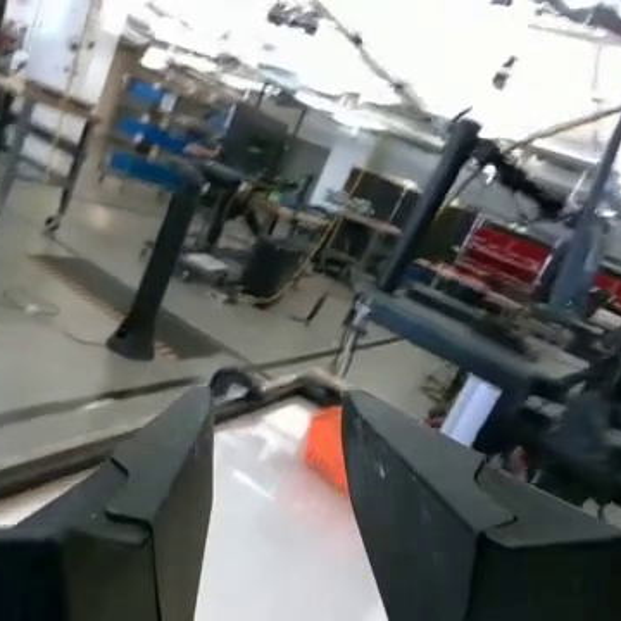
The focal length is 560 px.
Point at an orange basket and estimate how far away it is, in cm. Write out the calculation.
Pixel: (325, 430)
Edge pixels: (320, 412), (326, 480)
Apparent size = √((326 - 320)² + (480 - 412)²) = 68 px
Actual size ≈ 8.0 cm
Distance = focal length · actual size / apparent size = 560 · 8.0 / 68 = 65.9 cm
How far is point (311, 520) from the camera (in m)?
0.55
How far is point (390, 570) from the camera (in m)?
0.08
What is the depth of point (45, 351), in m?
2.69
